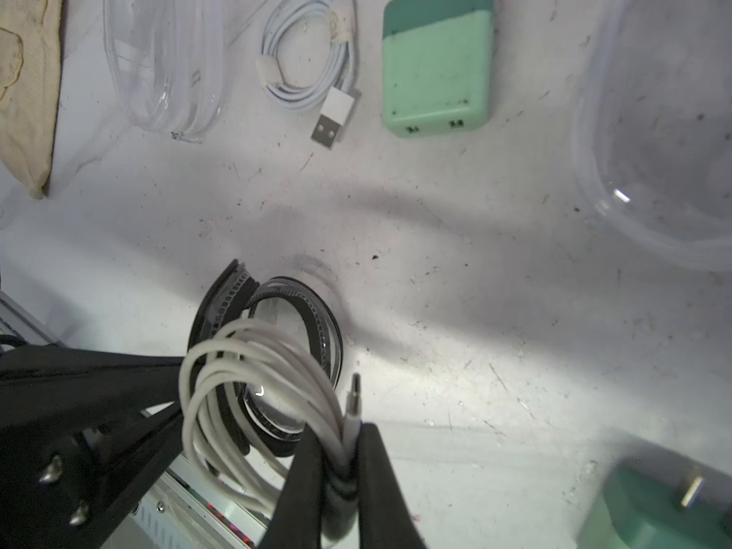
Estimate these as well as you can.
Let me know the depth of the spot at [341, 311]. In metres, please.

0.178

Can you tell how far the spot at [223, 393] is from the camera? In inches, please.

5.0

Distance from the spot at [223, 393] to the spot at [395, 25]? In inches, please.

6.2

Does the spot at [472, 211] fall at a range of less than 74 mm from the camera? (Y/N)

N

